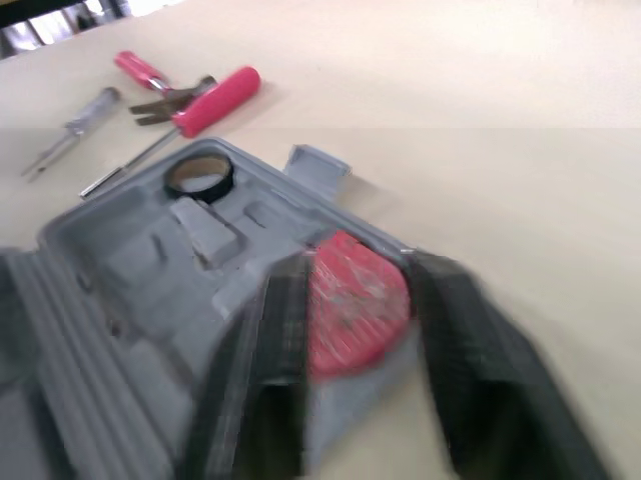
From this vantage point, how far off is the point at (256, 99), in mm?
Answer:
Around 340 mm
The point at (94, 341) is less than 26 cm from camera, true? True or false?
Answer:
True
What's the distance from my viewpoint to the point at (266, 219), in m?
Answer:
Around 0.212 m
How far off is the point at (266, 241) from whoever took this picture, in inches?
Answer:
Around 7.9 in
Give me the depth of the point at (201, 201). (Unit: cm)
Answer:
Around 22.7 cm
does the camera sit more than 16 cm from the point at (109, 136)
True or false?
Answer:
True
